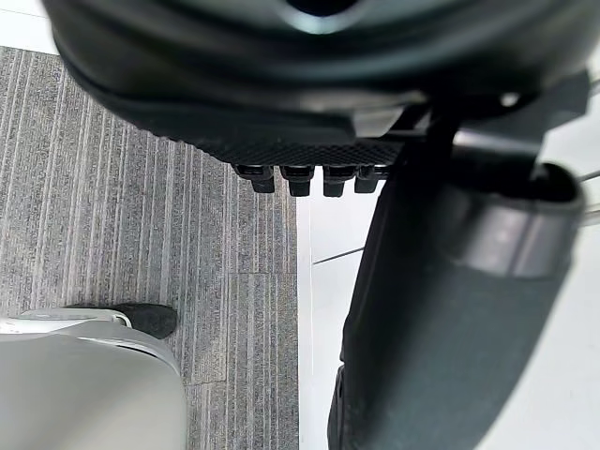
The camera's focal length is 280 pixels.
Question: If I'm looking through this camera, how far away is pixel (61,170)?
Answer: 21.0 in from the camera.

Question: Which one is deeper in the image, pixel (267,153) or pixel (247,432)?
Answer: Pixel (247,432) is the more distant one.

Question: Give me the direct distance from pixel (291,73) to pixel (229,52).
Answer: Best guess: 0.4 in.

Question: Give me the depth of pixel (229,52).
Answer: Somewhere near 1.6 in.

Question: Depth estimate for pixel (277,229), please.
Answer: It's 26.1 in away.

Question: From where this photo was taken, how far away is pixel (291,73)?
Answer: That's 1.7 in.

Question: Depth of pixel (247,353) from the viewer?
Answer: Its depth is about 23.6 in.

Question: In three-dimensional space, how far apart are pixel (247,432) and pixel (247,353)?
Answer: Just about 6.1 in.

